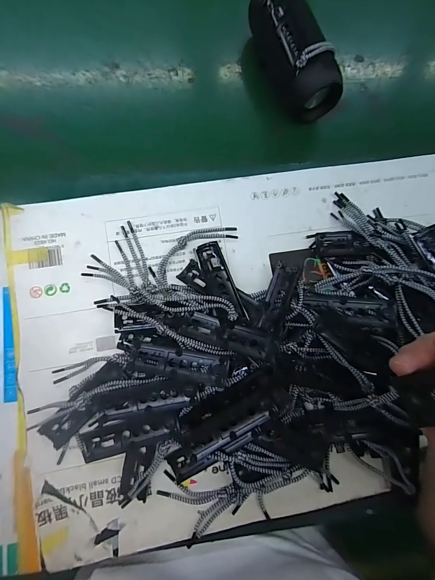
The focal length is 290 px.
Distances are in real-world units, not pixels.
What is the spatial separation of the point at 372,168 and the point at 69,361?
422 millimetres

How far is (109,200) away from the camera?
0.333 m

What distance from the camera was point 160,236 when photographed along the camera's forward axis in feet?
1.103

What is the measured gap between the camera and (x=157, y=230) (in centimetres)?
33.7

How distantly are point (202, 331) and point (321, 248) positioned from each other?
16.3cm

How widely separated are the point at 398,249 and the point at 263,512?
0.306m

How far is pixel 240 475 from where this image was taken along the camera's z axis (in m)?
0.300

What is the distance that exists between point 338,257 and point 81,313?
29.3cm

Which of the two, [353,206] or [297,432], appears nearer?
[297,432]

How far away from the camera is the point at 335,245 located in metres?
0.331

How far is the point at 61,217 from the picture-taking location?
33.0 centimetres

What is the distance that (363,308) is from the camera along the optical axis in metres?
0.297

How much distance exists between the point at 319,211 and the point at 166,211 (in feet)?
0.596

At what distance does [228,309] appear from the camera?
289mm

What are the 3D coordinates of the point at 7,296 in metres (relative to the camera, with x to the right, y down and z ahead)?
(-0.228, 0.007, 0.318)

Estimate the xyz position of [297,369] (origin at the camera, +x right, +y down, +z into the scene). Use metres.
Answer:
(0.082, 0.081, 0.299)

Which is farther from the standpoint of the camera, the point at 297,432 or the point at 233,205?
the point at 233,205

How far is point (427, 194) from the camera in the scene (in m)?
0.365

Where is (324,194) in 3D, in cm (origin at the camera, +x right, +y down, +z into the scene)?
(12.9, -11.5, 35.3)

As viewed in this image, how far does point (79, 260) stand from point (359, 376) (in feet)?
1.032
